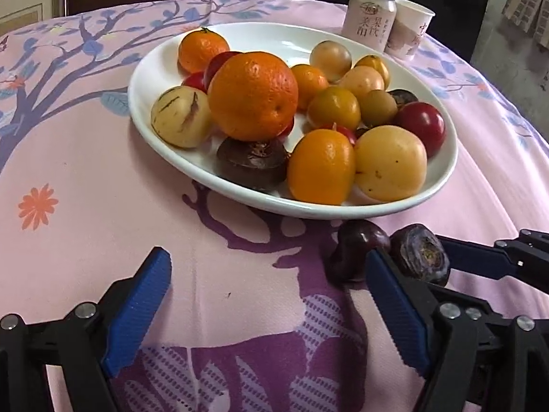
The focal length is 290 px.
**1 in wide hole, the orange at (254, 90) pass or not**
No

**Guess how far the white plate is from the lens. Roughly is fine. Use a full sentence.**
Along the camera's viewing axis, the white plate is 8 in out.

**Could you figure out which of the paper cup and the orange at (254, 90) is farther away? Use a full sentence.**
Of the two, the paper cup and the orange at (254, 90), the farther is the paper cup.

**Can you estimate how far the orange at (254, 90) is from the white plate at (156, 73)? Roughly is fine. Use a full sentence.**
The 3D distance between the white plate at (156, 73) and the orange at (254, 90) comes to 5 in.

